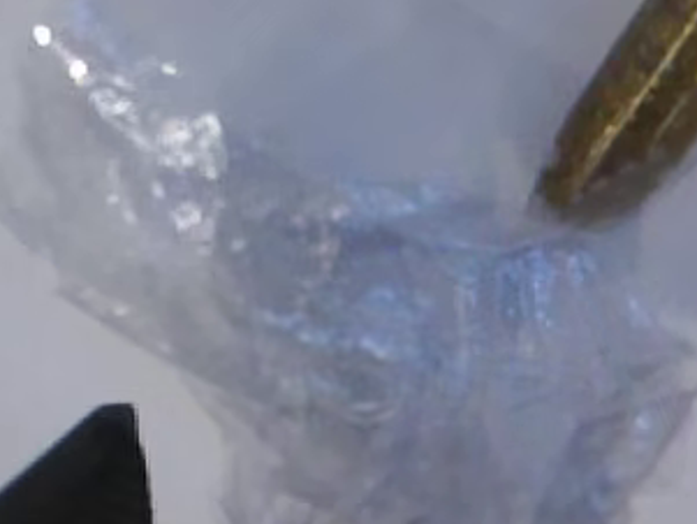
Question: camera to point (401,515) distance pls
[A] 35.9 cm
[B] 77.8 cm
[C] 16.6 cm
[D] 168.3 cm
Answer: C

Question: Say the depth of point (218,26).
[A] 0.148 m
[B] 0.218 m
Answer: A

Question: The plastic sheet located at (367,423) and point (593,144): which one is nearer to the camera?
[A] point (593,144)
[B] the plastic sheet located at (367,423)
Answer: A

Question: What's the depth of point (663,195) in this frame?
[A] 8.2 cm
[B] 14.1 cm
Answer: B

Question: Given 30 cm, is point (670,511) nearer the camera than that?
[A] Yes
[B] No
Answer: A

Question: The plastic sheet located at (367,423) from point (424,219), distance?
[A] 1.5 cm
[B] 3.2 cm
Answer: B

